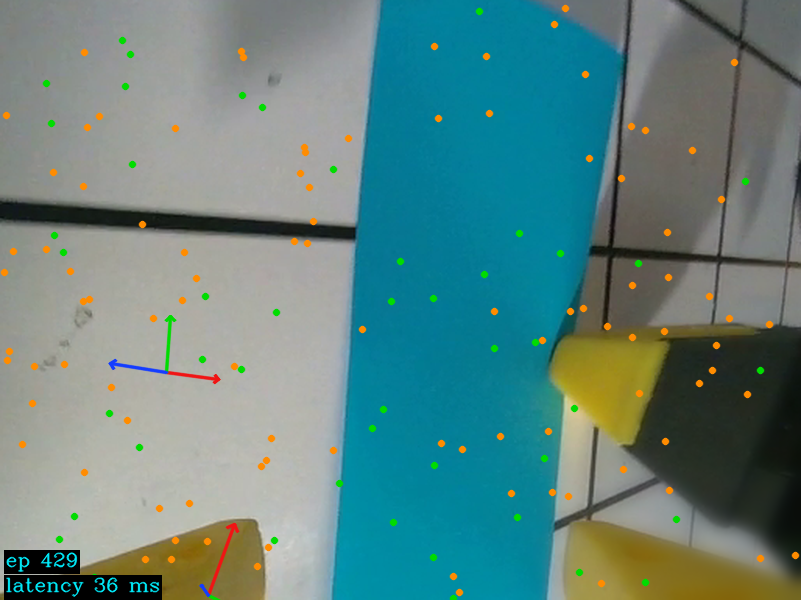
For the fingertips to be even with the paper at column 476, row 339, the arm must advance 9.3 cm.
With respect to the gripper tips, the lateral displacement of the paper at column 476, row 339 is 2.0 cm right.
